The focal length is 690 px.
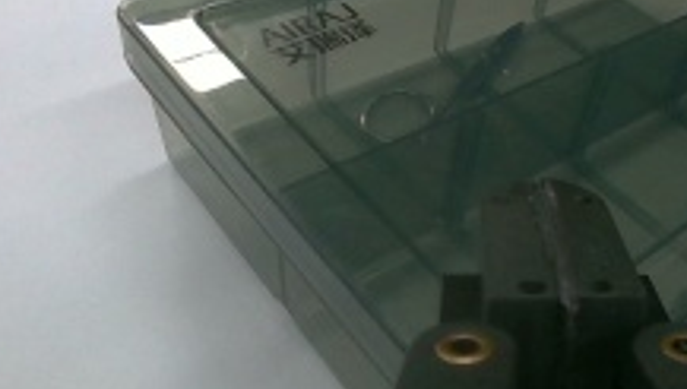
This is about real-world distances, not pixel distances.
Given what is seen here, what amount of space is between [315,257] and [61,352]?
0.067 metres

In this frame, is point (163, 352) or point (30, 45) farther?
point (30, 45)

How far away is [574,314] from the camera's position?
0.072m

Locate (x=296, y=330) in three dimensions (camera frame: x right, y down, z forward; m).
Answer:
(-0.010, 0.031, 0.161)

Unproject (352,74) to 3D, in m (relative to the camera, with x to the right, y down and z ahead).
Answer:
(0.004, -0.038, 0.219)

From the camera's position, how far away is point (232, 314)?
16.4 cm

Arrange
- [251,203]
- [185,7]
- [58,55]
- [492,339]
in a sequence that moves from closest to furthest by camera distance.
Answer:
[492,339], [251,203], [185,7], [58,55]

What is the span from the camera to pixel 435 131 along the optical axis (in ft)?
0.506

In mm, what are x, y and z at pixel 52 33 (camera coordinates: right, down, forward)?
(-91, -51, 238)

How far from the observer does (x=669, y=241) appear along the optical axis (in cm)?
17.9

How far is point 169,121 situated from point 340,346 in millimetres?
70

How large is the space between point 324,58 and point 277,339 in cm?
8.8

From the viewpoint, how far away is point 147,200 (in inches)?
7.40

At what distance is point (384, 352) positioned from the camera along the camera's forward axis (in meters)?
0.105

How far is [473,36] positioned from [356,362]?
14.3 centimetres

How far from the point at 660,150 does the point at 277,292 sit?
0.128 metres

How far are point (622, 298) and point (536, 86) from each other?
0.104 meters

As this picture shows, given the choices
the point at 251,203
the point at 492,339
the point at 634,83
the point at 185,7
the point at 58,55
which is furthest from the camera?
the point at 58,55

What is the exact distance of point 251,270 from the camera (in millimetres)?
172

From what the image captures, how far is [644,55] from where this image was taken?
0.615ft

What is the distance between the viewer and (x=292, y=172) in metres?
0.139

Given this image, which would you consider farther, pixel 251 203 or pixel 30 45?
pixel 30 45

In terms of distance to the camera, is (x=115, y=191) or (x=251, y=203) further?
(x=115, y=191)
